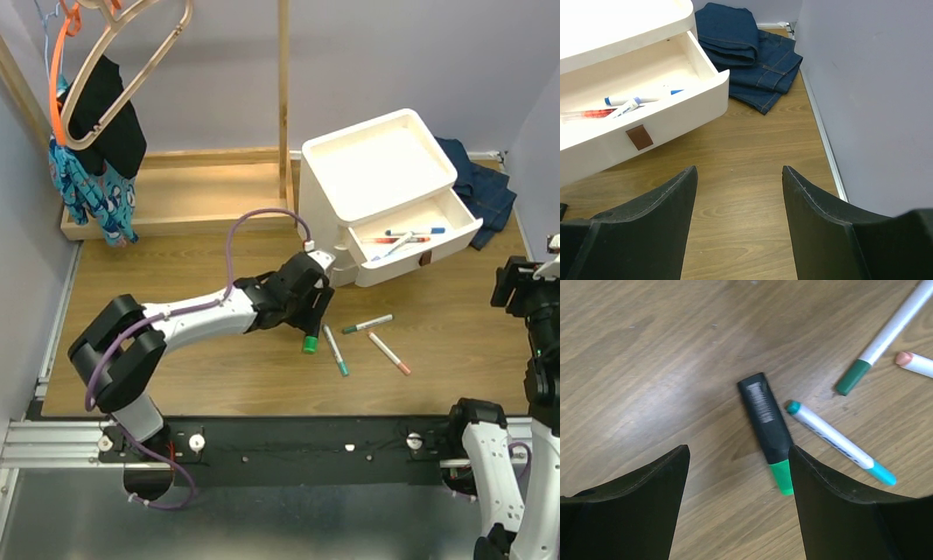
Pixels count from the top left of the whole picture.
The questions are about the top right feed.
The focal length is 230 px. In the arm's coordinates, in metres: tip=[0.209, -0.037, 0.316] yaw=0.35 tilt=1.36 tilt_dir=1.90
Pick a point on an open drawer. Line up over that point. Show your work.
Open drawer: at (688, 108)
Going straight down, the gripper lands at: (733, 230)
Offset right in the picture ~ -0.061 m
Offset up in the picture ~ 0.120 m
Picture right, in the arm's axes = (cos(yaw), sin(yaw)) = (cos(0.35), sin(0.35)) = (0.939, 0.343)
Picture up, in the arm's axes = (-sin(yaw), cos(yaw)) = (-0.343, 0.939)
Move = offset right * picture right + offset up * picture up = -0.061 * (0.939, 0.343) + 0.120 * (-0.343, 0.939) = (-0.098, 0.092) m
Target = tip + move = (0.209, -0.037) + (-0.098, 0.092) = (0.111, 0.055) m
Distance to move = sqrt((-0.098)**2 + 0.092**2) = 0.134 m
Lined up to begin with (within 0.02 m)? 0.134 >= 0.02, so no
